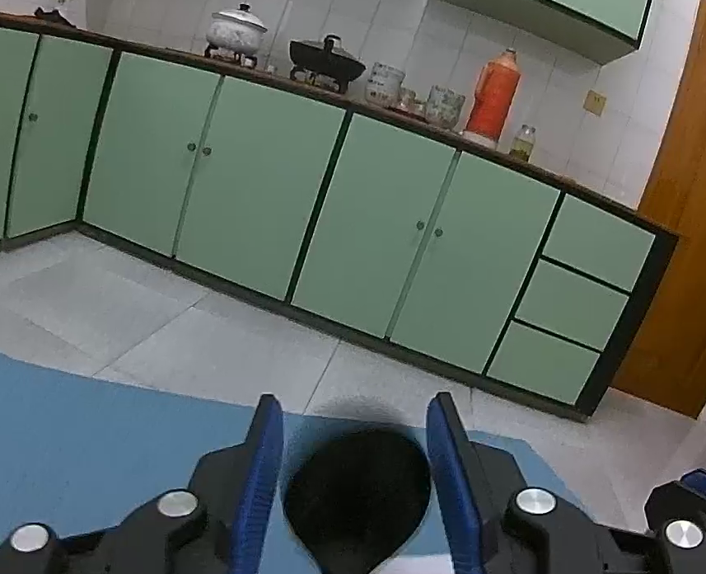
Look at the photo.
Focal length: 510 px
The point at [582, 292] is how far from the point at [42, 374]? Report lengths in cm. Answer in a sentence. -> It's about 158.6 cm.
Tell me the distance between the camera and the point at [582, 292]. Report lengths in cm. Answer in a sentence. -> It's 154.9 cm away.
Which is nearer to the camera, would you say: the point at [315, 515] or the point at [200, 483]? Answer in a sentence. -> The closer one is the point at [200, 483].
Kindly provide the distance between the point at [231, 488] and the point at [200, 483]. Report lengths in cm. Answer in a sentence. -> They're about 0.7 cm apart.
